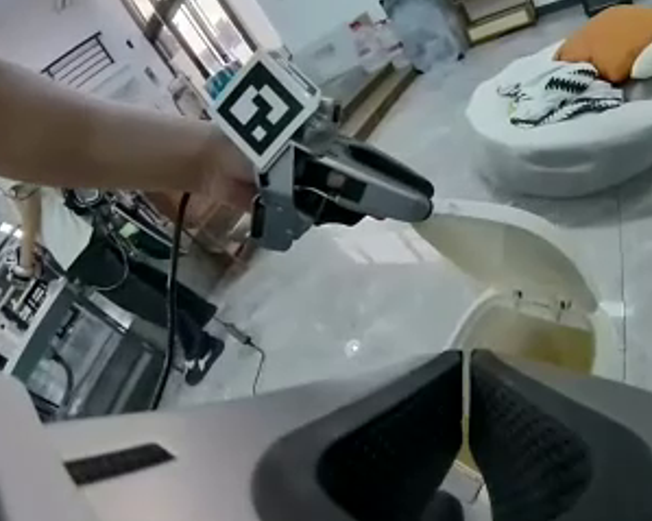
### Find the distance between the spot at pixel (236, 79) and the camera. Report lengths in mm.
242

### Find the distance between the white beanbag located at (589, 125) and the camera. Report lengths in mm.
629

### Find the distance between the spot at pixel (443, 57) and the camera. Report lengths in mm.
2503

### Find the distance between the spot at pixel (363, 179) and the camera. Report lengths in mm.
264

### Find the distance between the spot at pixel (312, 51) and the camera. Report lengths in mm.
3740

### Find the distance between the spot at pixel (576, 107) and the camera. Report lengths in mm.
670

